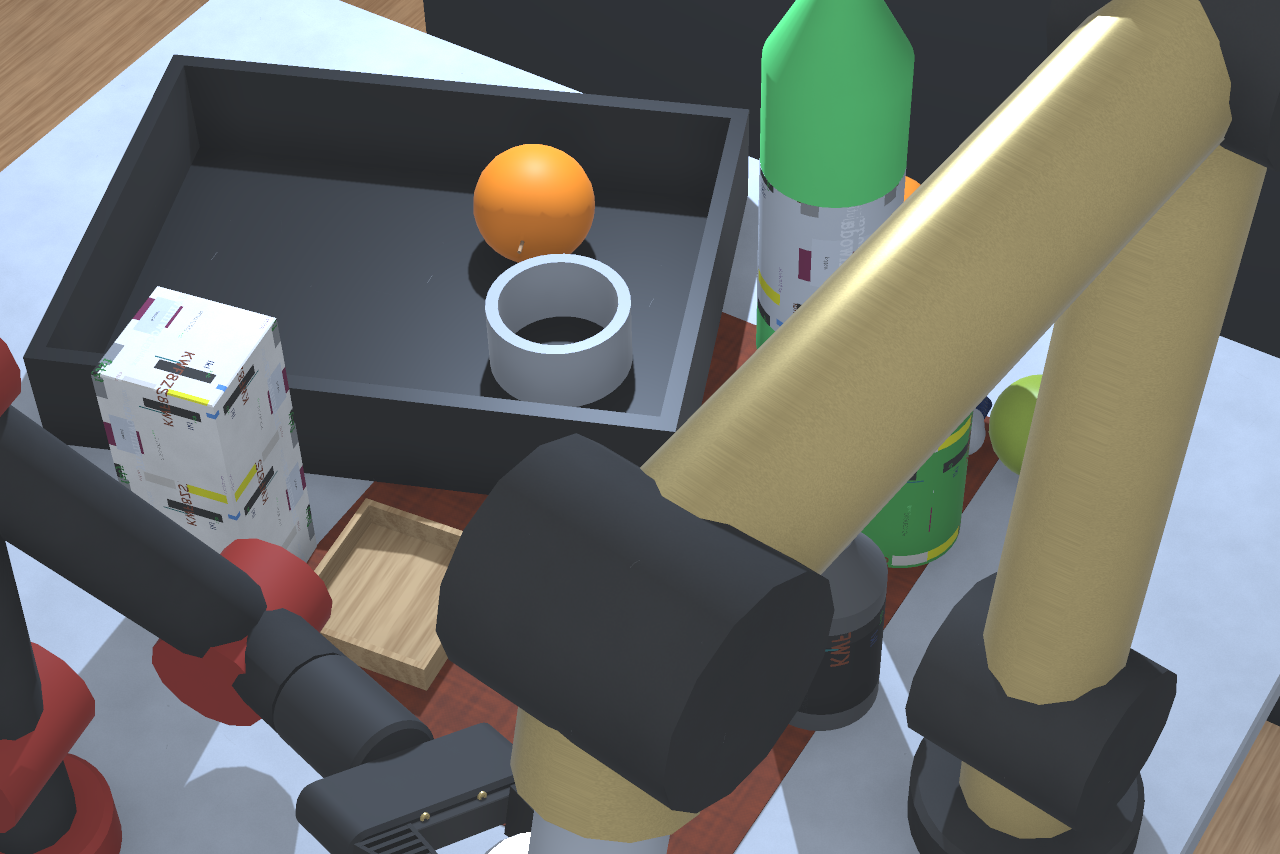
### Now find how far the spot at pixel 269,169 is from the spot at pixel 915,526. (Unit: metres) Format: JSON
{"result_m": 0.56}

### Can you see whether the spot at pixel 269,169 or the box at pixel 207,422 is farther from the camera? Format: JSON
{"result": "spot at pixel 269,169"}

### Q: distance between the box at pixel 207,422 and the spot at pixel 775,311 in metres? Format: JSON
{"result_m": 0.39}

